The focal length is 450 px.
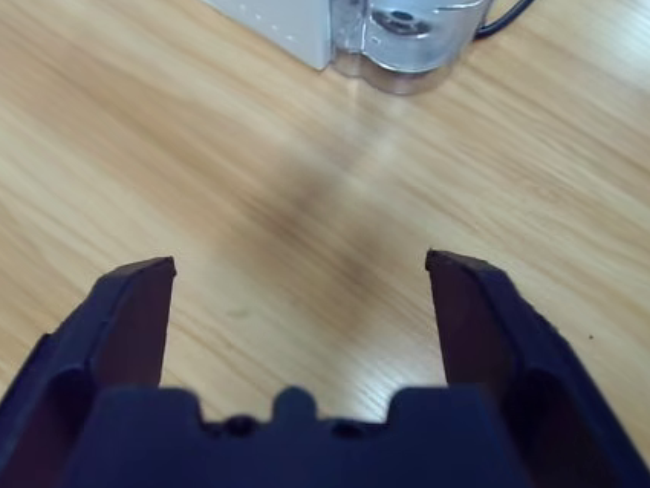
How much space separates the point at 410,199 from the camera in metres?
0.278

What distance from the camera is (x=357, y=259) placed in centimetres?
27.2

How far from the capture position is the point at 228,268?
0.896 feet

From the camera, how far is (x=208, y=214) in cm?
27.9

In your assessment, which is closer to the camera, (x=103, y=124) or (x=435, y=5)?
(x=435, y=5)

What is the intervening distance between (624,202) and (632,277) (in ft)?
0.142

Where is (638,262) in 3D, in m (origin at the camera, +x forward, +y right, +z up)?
(0.268, 0.176, -0.011)

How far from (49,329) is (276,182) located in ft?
0.551

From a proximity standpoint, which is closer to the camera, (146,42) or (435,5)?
(435,5)

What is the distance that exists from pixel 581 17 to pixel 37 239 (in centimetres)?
36.3

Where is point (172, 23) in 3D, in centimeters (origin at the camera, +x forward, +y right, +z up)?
(30.3, -10.0, 14.3)

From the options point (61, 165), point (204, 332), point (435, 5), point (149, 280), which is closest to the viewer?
point (149, 280)

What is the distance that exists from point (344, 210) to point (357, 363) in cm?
9.1

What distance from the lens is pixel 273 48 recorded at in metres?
0.298

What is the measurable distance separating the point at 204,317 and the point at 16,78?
20.7cm

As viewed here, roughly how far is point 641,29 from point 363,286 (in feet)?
0.746

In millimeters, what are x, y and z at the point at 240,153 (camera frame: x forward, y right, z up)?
(286, -53, 56)

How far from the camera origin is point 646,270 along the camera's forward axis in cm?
26.7

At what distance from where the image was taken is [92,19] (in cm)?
30.5

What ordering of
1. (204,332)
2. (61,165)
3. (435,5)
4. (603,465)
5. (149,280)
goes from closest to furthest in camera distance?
(603,465), (149,280), (435,5), (204,332), (61,165)

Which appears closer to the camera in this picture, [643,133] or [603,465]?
[603,465]

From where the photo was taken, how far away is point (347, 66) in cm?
28.3

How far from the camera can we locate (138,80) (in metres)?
0.296
